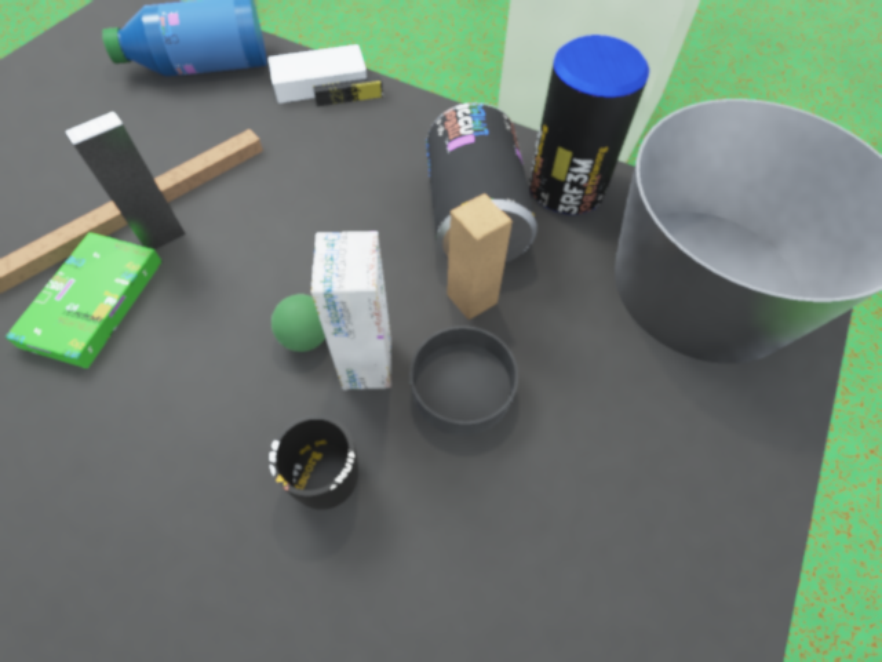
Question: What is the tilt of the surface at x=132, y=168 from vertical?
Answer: 0 deg

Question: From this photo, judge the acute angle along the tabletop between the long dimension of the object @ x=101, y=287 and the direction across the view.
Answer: 73 deg

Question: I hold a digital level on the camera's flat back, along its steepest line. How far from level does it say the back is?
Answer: 31 deg

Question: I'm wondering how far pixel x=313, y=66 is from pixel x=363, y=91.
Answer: 2 inches

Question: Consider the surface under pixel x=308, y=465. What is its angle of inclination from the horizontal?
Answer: 0 deg

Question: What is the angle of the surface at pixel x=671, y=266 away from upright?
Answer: 7 deg

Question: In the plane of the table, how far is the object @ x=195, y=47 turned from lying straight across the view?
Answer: 11 deg

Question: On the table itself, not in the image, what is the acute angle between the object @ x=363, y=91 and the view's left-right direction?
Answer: 14 deg

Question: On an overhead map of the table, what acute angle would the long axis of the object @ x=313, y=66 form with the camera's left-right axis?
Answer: 14 deg

